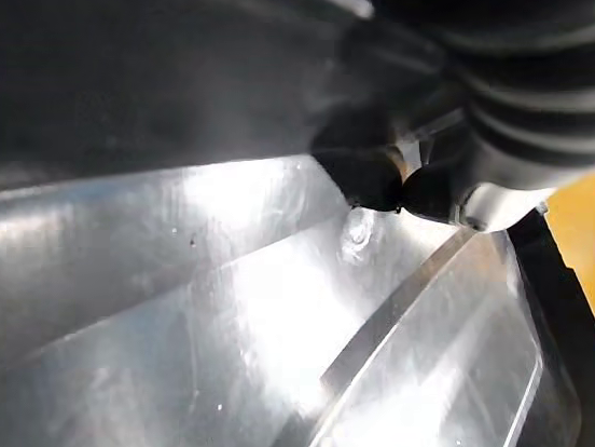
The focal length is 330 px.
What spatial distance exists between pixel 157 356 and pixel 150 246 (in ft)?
0.067

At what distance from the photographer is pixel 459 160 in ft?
0.248

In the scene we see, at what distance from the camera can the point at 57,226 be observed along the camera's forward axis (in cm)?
5.4

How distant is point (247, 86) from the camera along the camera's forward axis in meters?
0.054

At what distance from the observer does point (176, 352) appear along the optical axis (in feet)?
0.204

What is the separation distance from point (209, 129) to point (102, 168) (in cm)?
2.0

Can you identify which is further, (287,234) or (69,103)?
(287,234)

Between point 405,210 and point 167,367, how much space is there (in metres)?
0.087

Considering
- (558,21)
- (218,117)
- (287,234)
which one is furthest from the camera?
(287,234)

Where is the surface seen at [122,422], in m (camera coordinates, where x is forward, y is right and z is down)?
(0.054, -0.029, 0.033)

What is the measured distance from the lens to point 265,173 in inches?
3.22

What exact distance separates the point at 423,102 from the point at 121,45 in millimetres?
57

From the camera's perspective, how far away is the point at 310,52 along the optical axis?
0.171 ft

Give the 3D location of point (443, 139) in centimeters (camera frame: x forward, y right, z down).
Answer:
(8.4, 3.7, -2.1)

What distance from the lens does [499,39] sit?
0.142ft

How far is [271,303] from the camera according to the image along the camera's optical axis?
0.078m

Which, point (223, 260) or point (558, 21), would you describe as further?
point (223, 260)

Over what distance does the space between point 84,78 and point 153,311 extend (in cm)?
4.1

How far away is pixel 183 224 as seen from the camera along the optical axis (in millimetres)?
67

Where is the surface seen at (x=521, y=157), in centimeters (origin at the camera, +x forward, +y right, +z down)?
(6.0, 4.1, -1.2)

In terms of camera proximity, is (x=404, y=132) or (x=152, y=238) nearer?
(x=152, y=238)

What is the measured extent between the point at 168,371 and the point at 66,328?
1.9 centimetres

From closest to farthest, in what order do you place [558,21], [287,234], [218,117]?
1. [558,21]
2. [218,117]
3. [287,234]
